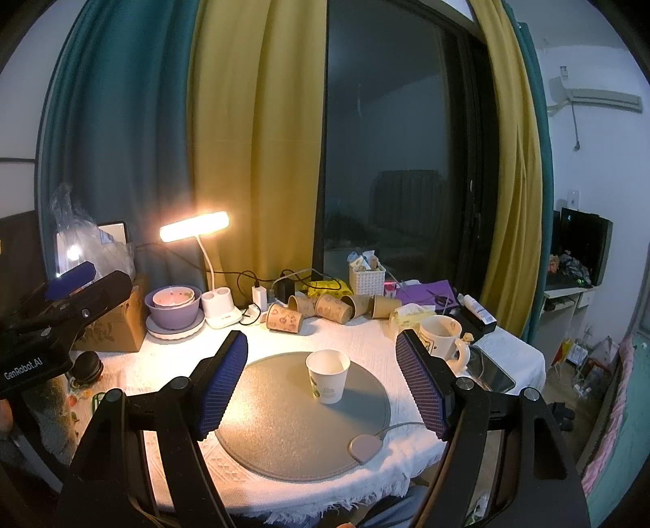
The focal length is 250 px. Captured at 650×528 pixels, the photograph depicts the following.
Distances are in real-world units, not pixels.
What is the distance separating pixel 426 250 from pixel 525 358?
2.758 ft

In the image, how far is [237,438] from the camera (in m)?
0.310

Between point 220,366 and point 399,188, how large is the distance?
1089 millimetres

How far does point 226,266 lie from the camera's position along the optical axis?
689 mm

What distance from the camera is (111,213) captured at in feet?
1.629

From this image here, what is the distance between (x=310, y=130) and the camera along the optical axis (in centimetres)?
64.1

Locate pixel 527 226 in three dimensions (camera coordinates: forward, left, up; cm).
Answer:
(91.0, -100.7, 19.7)

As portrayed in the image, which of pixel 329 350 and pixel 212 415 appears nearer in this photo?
pixel 212 415

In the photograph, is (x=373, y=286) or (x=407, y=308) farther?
(x=373, y=286)

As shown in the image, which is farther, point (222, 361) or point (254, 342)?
point (254, 342)

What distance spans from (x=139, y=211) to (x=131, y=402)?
0.668 m

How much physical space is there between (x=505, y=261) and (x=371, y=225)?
2.333ft

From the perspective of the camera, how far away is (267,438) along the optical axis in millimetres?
318

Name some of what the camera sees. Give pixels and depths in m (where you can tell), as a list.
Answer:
- tablecloth [168, 374]
- round grey mat [284, 430]: 0.337 m

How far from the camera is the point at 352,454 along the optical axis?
0.291m

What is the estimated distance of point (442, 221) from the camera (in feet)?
3.978

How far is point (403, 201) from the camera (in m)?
1.061

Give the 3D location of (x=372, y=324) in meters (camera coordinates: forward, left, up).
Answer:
(0.680, -0.142, -0.163)
